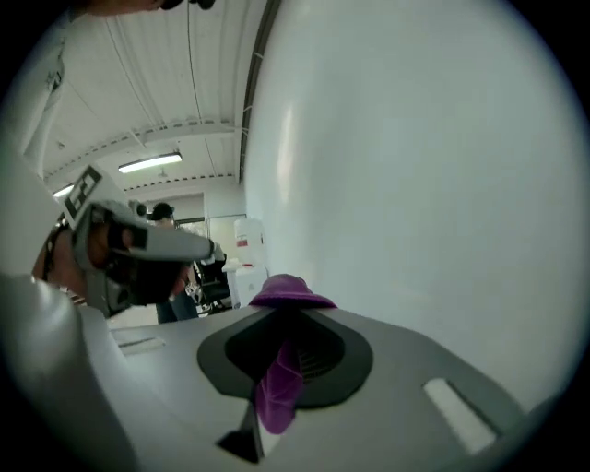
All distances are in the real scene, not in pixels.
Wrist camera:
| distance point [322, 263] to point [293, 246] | 219mm |
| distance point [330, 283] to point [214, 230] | 3455mm |
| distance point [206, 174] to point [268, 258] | 3367mm |
